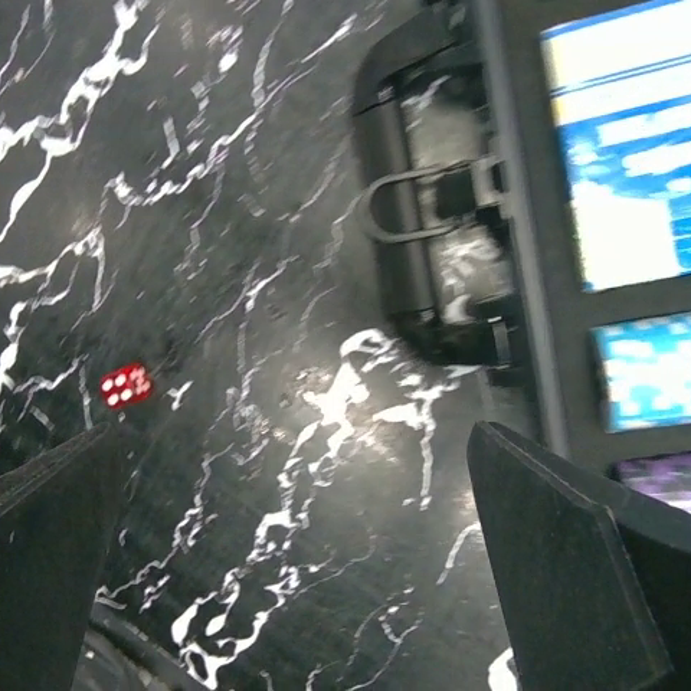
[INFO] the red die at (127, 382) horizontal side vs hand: left
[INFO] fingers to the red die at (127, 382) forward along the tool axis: 4.5in
